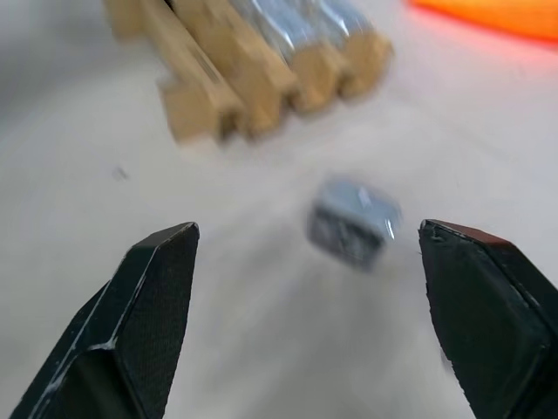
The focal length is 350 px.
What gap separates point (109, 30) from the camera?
0.301 metres

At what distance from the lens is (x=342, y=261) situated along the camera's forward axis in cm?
19.1

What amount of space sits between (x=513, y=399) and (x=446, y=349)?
0.021m

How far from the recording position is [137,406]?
0.061 m

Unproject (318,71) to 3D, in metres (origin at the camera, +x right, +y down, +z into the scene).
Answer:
(0.029, -0.093, 0.238)

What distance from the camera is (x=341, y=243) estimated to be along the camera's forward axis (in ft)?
0.608

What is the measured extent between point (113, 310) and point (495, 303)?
7.1 centimetres

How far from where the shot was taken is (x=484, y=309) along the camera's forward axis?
6.9 cm

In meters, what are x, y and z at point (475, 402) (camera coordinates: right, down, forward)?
(0.042, 0.041, 0.071)

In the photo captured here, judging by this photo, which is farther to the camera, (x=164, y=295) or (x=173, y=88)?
(x=173, y=88)

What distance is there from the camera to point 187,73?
23.3 cm

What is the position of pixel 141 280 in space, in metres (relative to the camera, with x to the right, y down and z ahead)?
(-0.025, 0.014, 0.065)

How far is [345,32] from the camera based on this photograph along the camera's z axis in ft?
0.814

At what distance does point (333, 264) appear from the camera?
18.9 centimetres

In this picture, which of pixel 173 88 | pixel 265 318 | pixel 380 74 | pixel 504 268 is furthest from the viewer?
pixel 380 74

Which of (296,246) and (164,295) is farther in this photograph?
(296,246)

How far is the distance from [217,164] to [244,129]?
0.095 ft

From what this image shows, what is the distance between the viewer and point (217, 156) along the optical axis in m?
0.231

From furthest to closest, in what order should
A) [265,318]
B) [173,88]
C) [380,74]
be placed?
[380,74]
[173,88]
[265,318]

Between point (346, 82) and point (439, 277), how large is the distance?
197 mm

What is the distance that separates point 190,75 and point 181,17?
66 millimetres

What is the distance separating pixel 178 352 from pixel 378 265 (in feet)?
0.442
